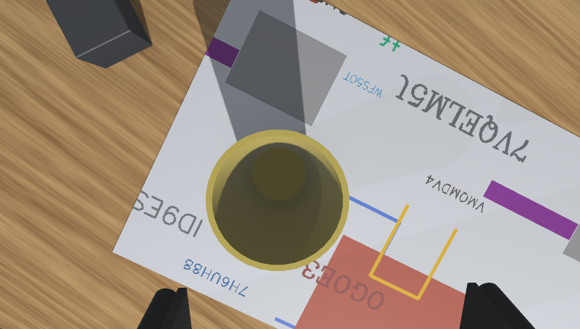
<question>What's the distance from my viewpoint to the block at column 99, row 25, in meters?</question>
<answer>roughly 0.222 meters</answer>
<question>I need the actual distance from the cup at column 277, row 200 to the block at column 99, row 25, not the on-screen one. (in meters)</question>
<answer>roughly 0.167 meters</answer>
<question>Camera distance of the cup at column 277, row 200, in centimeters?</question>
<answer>roughly 27.0 centimeters</answer>
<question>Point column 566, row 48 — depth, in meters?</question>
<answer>roughly 0.269 meters</answer>
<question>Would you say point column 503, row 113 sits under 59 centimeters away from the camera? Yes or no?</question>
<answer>yes</answer>
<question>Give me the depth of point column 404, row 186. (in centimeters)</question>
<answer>roughly 27.5 centimeters</answer>
